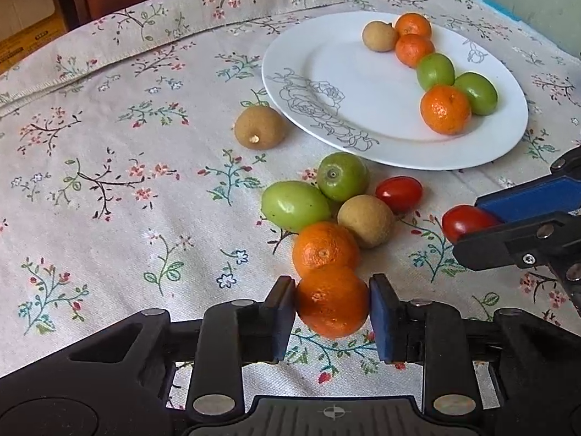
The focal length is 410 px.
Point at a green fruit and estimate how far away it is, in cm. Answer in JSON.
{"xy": [342, 174], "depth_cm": 21.2}
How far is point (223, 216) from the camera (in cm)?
22.4
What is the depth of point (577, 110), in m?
0.331
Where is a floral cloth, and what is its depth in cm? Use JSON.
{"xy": [113, 191], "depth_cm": 22.7}
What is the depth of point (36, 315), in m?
0.169
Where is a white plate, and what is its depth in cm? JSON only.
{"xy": [349, 94], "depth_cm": 29.4}
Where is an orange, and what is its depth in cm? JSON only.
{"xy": [330, 296], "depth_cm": 14.0}
